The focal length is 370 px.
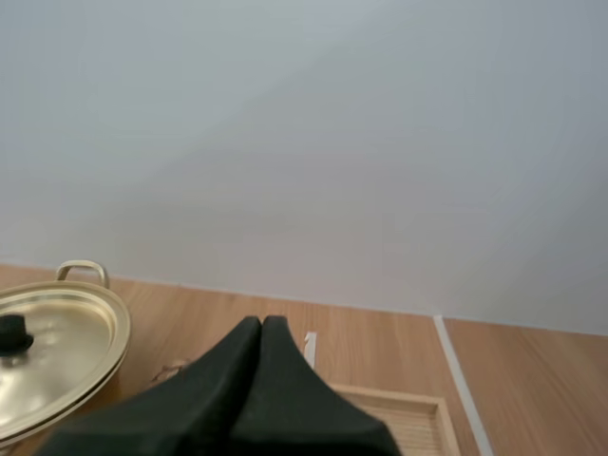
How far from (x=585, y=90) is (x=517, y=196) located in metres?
0.12

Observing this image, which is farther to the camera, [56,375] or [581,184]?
[581,184]

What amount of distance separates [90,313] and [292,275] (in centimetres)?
23.3

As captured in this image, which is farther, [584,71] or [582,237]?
[582,237]

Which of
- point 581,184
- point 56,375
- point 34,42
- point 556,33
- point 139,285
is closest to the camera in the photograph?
point 56,375

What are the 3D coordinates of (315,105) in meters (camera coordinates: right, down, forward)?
(0.010, -0.132, 0.385)

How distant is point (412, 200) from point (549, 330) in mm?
265

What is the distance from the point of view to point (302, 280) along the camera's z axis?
0.49 meters

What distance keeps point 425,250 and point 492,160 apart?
0.422ft

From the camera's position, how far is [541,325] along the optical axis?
48.5 centimetres

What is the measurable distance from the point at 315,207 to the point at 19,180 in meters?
0.37

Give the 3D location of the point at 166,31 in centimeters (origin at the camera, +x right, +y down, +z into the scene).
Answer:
(-13.8, -19.8, 36.1)

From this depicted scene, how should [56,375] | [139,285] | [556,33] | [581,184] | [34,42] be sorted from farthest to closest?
[139,285] → [581,184] → [34,42] → [556,33] → [56,375]

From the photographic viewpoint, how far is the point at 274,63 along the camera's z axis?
1.208ft

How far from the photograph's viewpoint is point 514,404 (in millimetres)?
372

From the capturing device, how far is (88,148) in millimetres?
426

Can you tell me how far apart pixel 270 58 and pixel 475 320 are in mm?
412

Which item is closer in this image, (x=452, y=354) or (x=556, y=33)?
(x=556, y=33)

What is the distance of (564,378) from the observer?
0.41 meters

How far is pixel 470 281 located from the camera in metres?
0.47

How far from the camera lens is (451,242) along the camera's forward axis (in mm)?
447

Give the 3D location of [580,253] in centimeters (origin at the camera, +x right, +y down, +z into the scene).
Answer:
(33.1, 2.6, 43.9)

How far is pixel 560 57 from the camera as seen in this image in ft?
1.14
